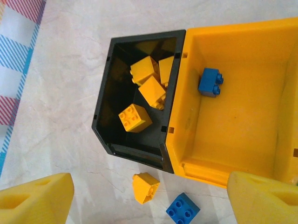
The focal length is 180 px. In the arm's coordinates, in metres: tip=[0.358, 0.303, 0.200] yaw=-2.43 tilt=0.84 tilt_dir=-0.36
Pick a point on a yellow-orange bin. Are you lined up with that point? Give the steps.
Yellow-orange bin: pixel (242, 121)
Going straight down, the gripper lands at: (205, 168)
Offset right in the image ≈ 0.044 m
Offset up in the image ≈ 0.059 m
Image right, in the arm's axes = (cos(yaw), sin(yaw)) = (cos(-2.43), sin(-2.43)) = (-0.757, -0.653)
Image up, in the arm's axes = (-sin(yaw), cos(yaw)) = (0.653, -0.757)
Move = offset right * image right + offset up * image up = 0.044 * (-0.757, -0.653) + 0.059 * (0.653, -0.757) = (0.005, -0.073) m
Goal = tip + move = (0.358, 0.303) + (0.005, -0.073) = (0.363, 0.230) m
Length of the move = sqrt(0.005^2 + (-0.073)^2) = 0.073 m
Lined up (within 0.02 m)? 0.073 >= 0.02, so no
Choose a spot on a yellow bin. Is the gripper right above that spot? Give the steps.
Yellow bin: pixel (242, 130)
Going straight down, the gripper lands at: (205, 168)
Offset right in the image ≈ 0.042 m
Offset up in the image ≈ 0.046 m
Image right, in the arm's axes = (cos(yaw), sin(yaw)) = (cos(-2.43), sin(-2.43)) = (-0.757, -0.653)
Image up, in the arm's axes = (-sin(yaw), cos(yaw)) = (0.653, -0.757)
Move = offset right * image right + offset up * image up = 0.042 * (-0.757, -0.653) + 0.046 * (0.653, -0.757) = (-0.002, -0.062) m
Goal = tip + move = (0.358, 0.303) + (-0.002, -0.062) = (0.356, 0.241) m
Length of the move = sqrt((-0.002)^2 + (-0.062)^2) = 0.062 m
Lined up (within 0.02 m)? 0.062 >= 0.02, so no
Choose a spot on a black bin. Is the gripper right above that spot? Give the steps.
Black bin: pixel (100, 116)
Going straight down, the gripper lands at: (205, 168)
Offset right in the image ≈ -0.139 m
Offset up in the image ≈ 0.073 m
Image right, in the arm's axes = (cos(yaw), sin(yaw)) = (cos(-2.43), sin(-2.43)) = (-0.757, -0.653)
Image up, in the arm's axes = (-sin(yaw), cos(yaw)) = (0.653, -0.757)
Move = offset right * image right + offset up * image up = -0.139 * (-0.757, -0.653) + 0.073 * (0.653, -0.757) = (0.153, 0.036) m
Goal = tip + move = (0.358, 0.303) + (0.153, 0.036) = (0.511, 0.339) m
Length of the move = sqrt(0.153^2 + 0.036^2) = 0.157 m
Lined up (within 0.02 m)? 0.157 >= 0.02, so no
